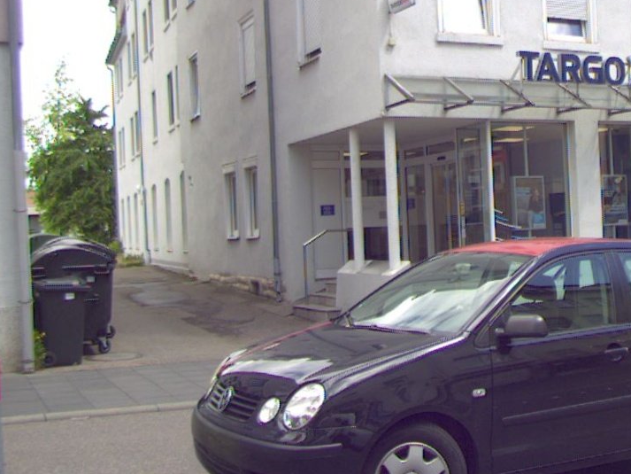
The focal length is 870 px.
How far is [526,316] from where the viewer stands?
14.6 ft

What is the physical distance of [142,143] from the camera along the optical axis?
33.7 m

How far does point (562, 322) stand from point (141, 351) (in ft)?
24.8

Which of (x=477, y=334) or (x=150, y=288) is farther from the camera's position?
(x=150, y=288)

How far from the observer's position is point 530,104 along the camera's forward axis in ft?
46.4

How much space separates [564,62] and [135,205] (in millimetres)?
26093

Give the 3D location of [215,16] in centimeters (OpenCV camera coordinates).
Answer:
(-227, -495, 2076)

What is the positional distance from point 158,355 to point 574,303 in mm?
7179

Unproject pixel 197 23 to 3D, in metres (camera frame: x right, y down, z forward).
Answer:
(-2.82, -5.06, 22.06)

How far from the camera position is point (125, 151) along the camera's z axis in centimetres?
3959

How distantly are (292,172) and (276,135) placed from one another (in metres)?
0.83

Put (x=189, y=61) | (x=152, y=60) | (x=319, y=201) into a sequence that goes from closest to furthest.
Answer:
(x=319, y=201) < (x=189, y=61) < (x=152, y=60)

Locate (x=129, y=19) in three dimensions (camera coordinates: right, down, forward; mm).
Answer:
(-7302, -8403, 36206)

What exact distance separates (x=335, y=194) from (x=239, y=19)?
15.5 feet

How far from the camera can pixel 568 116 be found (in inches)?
571

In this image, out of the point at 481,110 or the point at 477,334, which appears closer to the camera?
the point at 477,334

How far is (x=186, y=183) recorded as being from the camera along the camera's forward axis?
79.0 feet

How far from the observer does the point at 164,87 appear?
28566 millimetres

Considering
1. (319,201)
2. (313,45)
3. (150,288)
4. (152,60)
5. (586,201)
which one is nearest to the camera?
(586,201)

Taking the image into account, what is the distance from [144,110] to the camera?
33046 millimetres

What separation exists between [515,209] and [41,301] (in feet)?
24.5

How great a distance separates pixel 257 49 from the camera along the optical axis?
18161mm

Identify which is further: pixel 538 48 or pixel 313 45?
pixel 313 45
